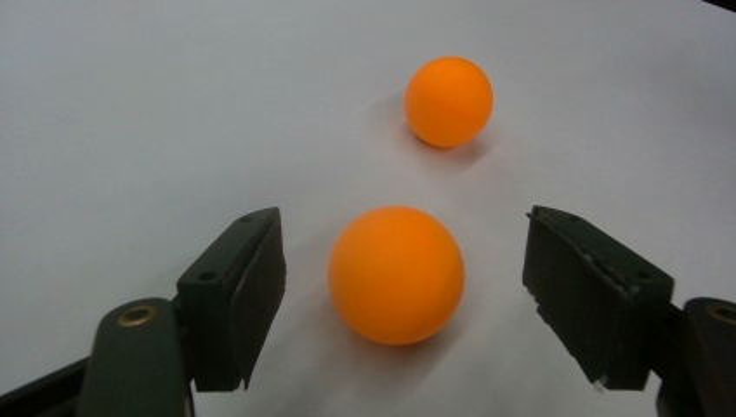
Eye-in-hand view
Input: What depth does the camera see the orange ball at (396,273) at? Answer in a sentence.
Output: The distance from the camera to the orange ball at (396,273) is 0.09 metres.
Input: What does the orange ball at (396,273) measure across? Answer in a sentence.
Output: A gripper closing on the orange ball at (396,273) needs an opening of about 0.04 metres.
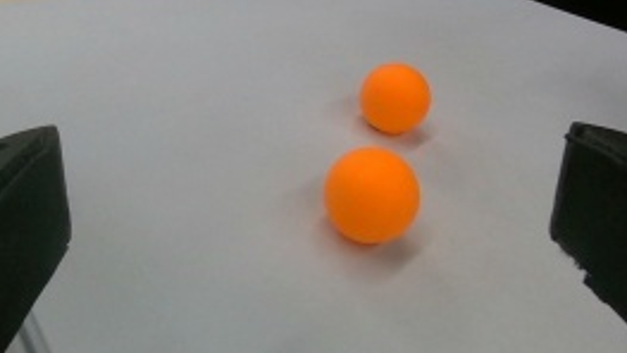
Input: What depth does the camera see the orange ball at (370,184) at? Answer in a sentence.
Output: The distance from the camera to the orange ball at (370,184) is 0.20 metres.
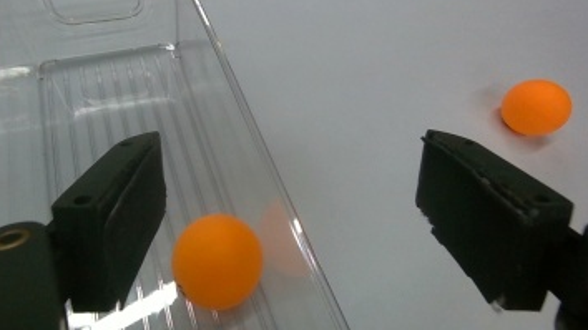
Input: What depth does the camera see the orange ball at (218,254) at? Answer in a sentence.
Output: The distance from the camera to the orange ball at (218,254) is 0.15 metres.
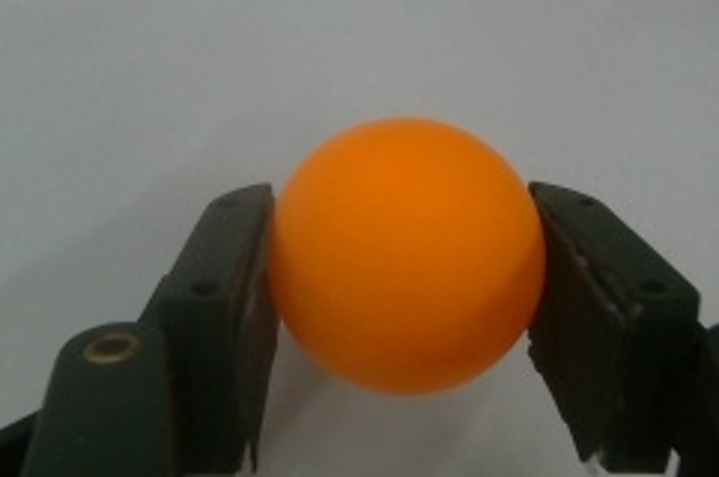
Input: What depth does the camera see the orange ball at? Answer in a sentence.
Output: The distance from the camera to the orange ball is 0.08 metres.
